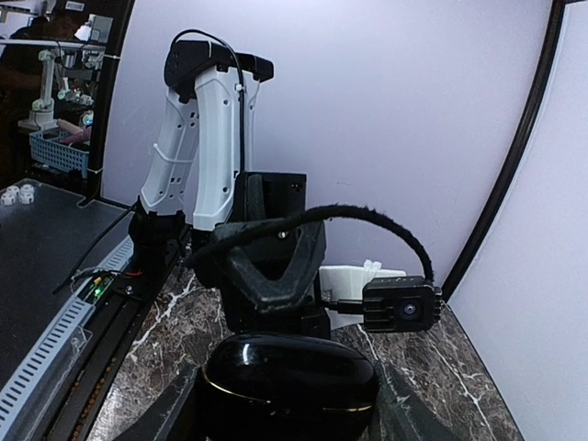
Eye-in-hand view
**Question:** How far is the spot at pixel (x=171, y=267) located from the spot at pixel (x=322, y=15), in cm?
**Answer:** approximately 60.6 cm

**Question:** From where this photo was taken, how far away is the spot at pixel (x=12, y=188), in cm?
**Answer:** approximately 58.0 cm

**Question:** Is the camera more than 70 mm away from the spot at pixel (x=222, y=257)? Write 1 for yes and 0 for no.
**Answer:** 1

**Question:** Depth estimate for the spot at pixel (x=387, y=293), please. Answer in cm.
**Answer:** approximately 19.7 cm

